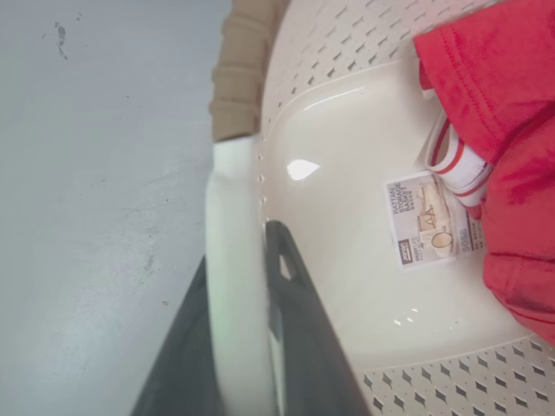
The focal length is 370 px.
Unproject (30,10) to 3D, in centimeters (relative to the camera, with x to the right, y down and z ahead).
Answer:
(-29.8, -24.0, 41.9)

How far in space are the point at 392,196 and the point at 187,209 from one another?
0.254 metres

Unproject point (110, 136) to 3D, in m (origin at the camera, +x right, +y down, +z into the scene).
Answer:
(-0.203, -0.088, 0.435)

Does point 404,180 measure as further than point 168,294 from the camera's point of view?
No

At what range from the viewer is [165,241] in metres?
0.439

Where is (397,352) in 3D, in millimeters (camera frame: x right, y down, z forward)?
(88, 106, 270)

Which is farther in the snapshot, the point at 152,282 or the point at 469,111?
the point at 152,282

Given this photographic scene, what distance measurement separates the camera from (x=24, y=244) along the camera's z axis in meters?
0.433

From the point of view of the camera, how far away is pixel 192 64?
436mm

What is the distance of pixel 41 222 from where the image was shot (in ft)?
1.421

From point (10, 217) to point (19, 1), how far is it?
0.859 feet

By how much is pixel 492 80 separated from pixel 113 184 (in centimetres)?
39.6

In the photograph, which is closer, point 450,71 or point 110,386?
point 450,71

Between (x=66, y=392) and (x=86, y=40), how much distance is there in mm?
439

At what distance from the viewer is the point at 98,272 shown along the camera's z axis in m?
0.436

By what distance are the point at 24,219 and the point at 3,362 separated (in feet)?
0.602

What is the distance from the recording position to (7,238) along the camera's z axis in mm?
431

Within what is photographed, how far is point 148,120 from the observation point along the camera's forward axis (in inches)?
17.14

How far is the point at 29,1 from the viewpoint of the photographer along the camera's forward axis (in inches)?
16.45

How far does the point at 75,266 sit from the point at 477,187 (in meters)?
0.432

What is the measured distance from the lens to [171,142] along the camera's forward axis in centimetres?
43.6
